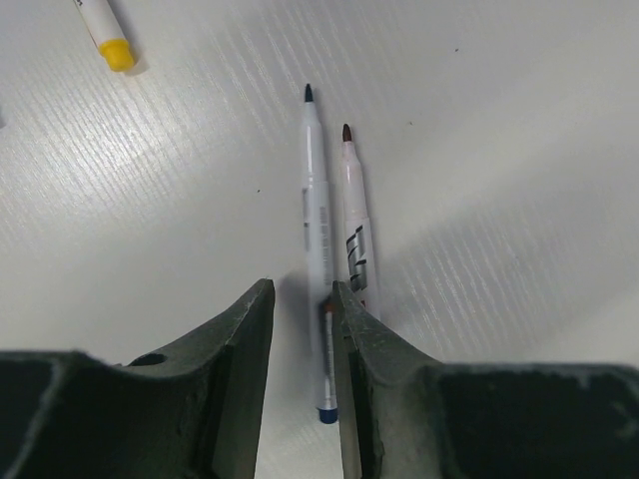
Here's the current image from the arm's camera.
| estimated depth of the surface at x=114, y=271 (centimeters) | 15.8 |
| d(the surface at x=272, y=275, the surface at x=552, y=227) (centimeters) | 11.6 |
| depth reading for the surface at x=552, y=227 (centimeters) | 15.7 |
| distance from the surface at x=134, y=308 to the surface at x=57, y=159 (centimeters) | 6.6 |
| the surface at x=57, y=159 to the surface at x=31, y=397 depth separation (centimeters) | 11.9 |
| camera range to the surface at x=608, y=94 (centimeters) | 14.9 |
